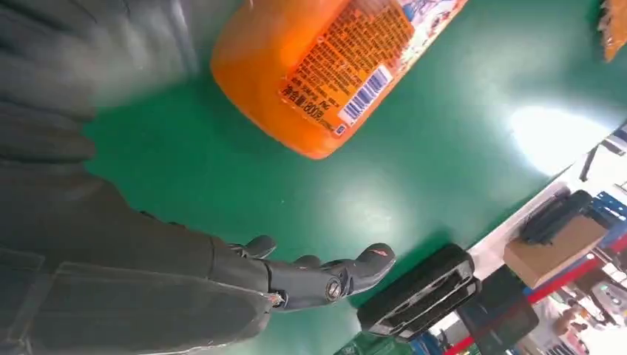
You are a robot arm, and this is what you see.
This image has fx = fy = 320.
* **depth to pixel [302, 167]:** 27 cm
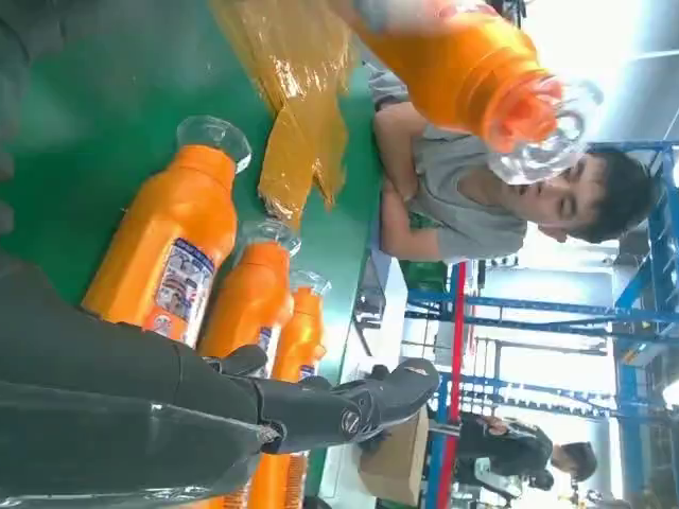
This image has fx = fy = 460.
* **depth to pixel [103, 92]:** 30 cm
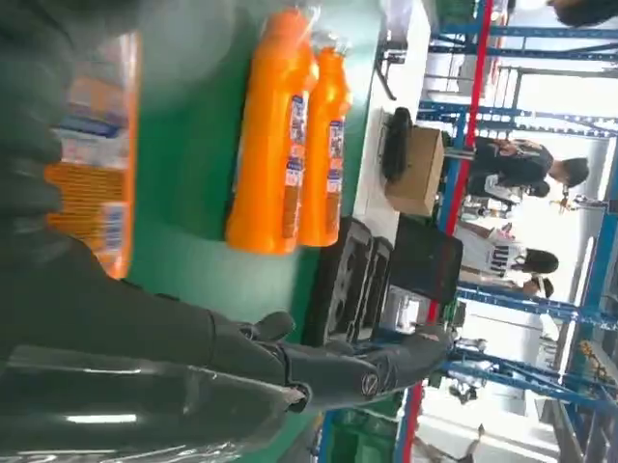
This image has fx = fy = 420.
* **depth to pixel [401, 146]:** 100 cm
